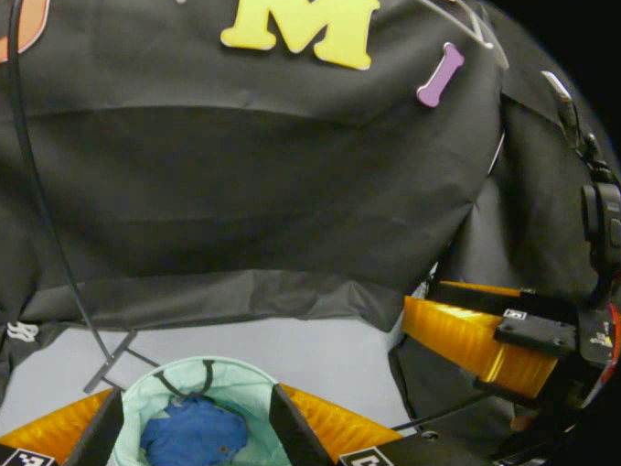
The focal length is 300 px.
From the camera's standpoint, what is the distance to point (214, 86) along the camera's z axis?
49.5cm

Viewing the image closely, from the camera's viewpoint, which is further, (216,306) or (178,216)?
(216,306)

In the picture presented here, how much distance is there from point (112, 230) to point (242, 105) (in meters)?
0.463

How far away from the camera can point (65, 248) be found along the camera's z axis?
1.857 ft

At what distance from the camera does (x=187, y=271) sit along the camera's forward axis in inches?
31.07

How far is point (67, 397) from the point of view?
543 mm

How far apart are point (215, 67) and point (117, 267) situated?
65.3 cm

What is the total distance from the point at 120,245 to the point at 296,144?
53.4 cm

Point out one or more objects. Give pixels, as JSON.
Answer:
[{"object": "round pale-green mesh hamper", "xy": [152, 390]}]

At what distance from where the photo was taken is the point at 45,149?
39.7cm

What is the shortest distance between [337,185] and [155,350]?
835 mm

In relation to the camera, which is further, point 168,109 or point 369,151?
point 369,151

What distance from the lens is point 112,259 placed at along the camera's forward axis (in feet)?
2.148

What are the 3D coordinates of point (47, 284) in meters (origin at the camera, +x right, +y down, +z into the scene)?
(-0.836, 0.171, 0.644)

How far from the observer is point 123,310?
804 mm

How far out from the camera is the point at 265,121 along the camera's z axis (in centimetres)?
58.8

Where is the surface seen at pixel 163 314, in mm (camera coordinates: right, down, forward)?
(-499, 321, 877)

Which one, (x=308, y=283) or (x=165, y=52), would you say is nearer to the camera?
(x=165, y=52)
